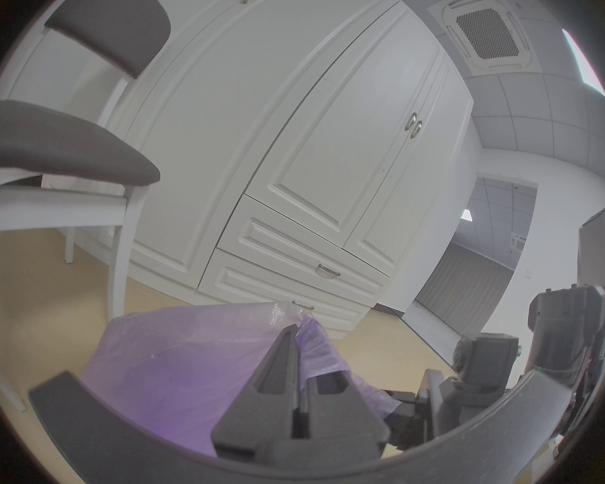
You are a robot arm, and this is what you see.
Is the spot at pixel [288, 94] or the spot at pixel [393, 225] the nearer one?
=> The spot at pixel [288, 94].
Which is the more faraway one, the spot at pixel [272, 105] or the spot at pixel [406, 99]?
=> The spot at pixel [406, 99].
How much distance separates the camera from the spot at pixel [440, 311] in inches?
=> 196.8 inches.
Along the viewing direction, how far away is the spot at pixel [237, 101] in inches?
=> 14.2 inches.
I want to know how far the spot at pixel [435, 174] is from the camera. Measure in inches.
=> 26.6 inches.
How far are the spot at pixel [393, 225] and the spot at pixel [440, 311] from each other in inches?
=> 273.6 inches.
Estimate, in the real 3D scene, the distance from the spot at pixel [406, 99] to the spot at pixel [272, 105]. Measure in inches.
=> 22.1 inches.
